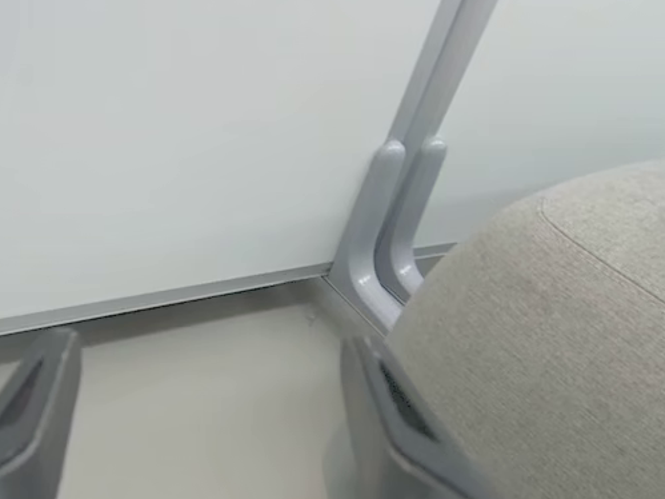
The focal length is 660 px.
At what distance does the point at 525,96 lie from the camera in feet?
2.785

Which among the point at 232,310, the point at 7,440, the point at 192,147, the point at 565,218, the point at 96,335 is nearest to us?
the point at 7,440

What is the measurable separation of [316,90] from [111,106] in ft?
0.676

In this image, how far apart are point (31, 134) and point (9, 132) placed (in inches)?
0.64

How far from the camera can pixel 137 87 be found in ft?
1.655

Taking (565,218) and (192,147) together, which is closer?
(565,218)

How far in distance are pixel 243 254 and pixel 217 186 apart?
0.342 feet

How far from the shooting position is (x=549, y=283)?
432mm

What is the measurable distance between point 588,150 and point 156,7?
0.734 metres

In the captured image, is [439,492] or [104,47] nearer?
[439,492]

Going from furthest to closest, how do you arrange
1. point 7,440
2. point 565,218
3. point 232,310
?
1. point 232,310
2. point 565,218
3. point 7,440

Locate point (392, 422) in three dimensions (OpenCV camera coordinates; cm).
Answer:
(0.8, 2.3, 8.7)

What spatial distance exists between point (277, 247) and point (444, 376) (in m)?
0.307

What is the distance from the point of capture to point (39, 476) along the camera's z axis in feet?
0.243

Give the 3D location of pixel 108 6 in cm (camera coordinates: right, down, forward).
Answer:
(-15.6, -17.3, 45.3)

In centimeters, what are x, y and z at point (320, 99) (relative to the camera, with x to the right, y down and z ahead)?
(-1.3, -14.1, 64.0)

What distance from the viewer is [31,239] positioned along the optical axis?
20.33 inches

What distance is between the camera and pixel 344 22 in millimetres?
604

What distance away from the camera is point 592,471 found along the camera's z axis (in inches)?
15.71

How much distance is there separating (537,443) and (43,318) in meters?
0.426

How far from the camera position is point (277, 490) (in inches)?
23.21

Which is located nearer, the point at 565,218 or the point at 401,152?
the point at 565,218

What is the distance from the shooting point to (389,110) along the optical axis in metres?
0.711
